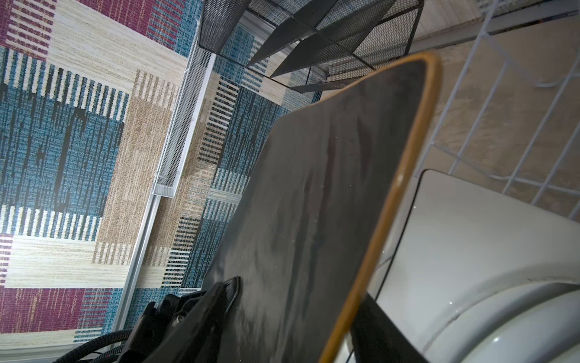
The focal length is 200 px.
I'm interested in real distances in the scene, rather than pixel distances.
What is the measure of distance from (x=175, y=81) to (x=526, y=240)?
0.695 m

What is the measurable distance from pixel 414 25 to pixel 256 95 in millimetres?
452

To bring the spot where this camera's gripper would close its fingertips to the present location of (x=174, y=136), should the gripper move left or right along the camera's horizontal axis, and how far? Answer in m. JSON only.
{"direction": "left", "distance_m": 0.302}

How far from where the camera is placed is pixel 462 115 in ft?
1.026

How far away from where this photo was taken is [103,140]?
527 mm

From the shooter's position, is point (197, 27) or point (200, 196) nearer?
point (197, 27)

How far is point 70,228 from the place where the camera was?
542mm

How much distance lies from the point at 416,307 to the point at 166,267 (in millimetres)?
757

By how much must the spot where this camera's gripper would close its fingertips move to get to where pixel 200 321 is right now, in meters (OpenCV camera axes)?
(-0.029, -0.005, -0.024)

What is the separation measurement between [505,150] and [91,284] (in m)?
0.973

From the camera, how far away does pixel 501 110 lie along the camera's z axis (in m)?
0.274

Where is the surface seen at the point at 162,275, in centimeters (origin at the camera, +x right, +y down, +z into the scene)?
(-41.5, 29.9, 67.8)

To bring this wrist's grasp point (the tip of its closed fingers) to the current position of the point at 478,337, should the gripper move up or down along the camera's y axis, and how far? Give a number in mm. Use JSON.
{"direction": "down", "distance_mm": 38}

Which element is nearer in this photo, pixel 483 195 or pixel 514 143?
pixel 483 195

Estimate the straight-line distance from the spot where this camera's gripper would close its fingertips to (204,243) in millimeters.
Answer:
702

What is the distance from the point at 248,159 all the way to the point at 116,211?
1.311ft

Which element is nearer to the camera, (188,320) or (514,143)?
(188,320)

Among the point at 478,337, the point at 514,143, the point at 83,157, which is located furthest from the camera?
the point at 83,157

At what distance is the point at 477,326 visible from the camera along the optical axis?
0.399 feet

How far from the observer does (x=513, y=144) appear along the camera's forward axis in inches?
10.12

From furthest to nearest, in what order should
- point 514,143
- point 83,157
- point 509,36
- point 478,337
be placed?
1. point 83,157
2. point 509,36
3. point 514,143
4. point 478,337

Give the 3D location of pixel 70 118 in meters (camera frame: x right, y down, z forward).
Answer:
(-0.520, -0.138, 0.490)

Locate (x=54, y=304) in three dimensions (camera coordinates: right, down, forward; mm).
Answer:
(-650, 328, 570)

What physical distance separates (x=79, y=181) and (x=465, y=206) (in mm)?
760

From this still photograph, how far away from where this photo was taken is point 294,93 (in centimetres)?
71.2

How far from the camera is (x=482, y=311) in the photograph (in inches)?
4.76

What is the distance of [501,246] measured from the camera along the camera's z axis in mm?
122
